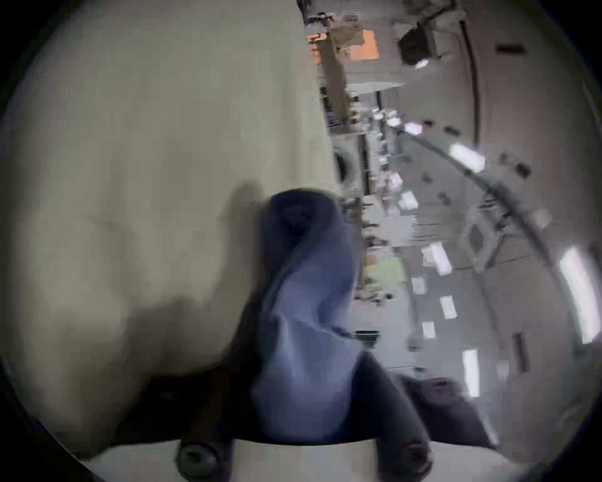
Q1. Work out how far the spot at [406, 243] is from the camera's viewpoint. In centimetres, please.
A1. I'd estimate 660.6 centimetres.

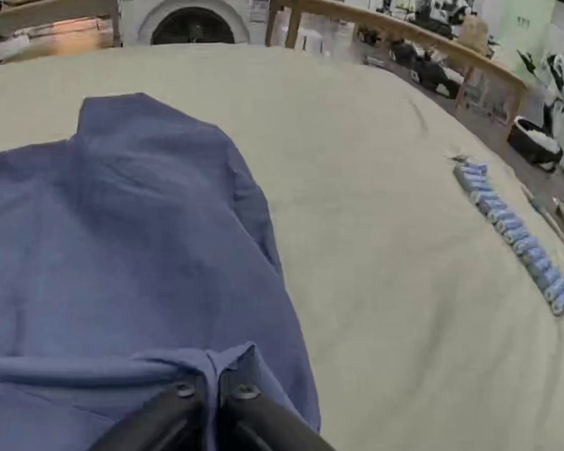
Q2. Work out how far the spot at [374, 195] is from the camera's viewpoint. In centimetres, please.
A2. I'd estimate 31.7 centimetres.

